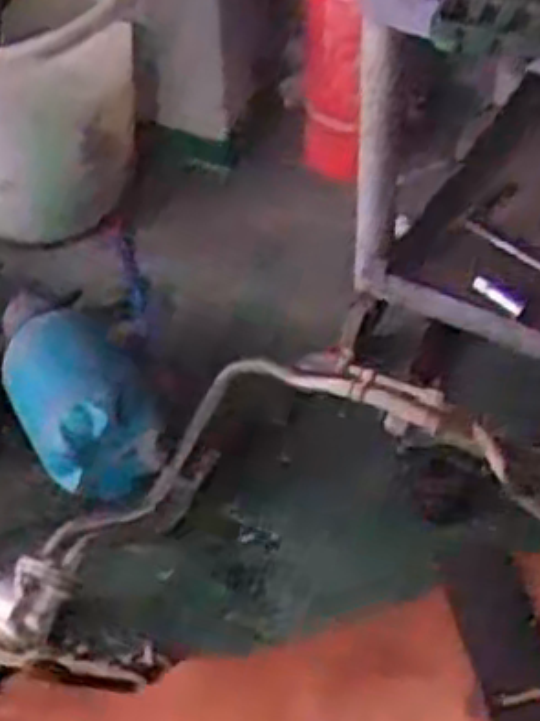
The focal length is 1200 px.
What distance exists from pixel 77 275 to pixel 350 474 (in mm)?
380

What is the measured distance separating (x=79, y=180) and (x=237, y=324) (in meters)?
0.217

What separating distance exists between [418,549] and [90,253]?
1.553 feet

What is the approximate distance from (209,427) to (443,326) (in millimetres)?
255

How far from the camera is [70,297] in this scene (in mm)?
1372

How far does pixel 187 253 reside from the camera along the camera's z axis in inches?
49.81

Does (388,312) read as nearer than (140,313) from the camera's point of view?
Yes

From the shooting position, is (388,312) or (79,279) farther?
(79,279)

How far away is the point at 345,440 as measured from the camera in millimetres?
1227

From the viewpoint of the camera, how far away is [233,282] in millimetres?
1244

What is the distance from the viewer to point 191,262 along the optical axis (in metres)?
1.293

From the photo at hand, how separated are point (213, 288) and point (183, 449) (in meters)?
0.174

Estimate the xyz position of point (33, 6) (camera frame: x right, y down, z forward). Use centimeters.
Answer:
(-25.6, -38.2, 134.5)

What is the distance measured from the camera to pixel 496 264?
1.147 m

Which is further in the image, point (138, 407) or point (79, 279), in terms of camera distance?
point (79, 279)

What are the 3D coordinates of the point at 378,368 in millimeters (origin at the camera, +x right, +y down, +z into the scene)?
(109, 9, 1220)

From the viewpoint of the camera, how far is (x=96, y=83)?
1264 mm

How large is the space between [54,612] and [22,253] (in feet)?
1.560

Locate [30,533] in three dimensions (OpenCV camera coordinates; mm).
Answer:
(-246, 177, 1221)

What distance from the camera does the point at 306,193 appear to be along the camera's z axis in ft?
4.100

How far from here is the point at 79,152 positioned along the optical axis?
4.018 ft
